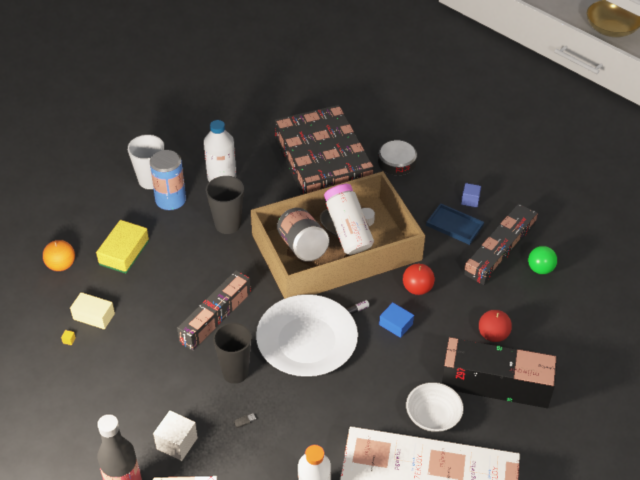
**Question:** How far does the surface at (581,12) sit from the plate seen at (306,335)? Use feet. A rough figure will do. Tell me briefly.
**Answer:** I get 4 feet.

**Question:** Does the can seen at (303,234) appear closer to the camera than the surface at (408,1) in this picture? Write 1 for yes and 0 for no.
**Answer:** 1

**Question:** What's the camera depth reading for the box seen at (500,372)? Use feet. A rough figure will do. Tell me briefly.
**Answer:** The box seen at (500,372) sits about 6 feet away.

**Question:** Please tell me whether the surface at (217,213) or the surface at (185,456) is farther from the camera. Tell me briefly.
**Answer:** The surface at (217,213) is further.

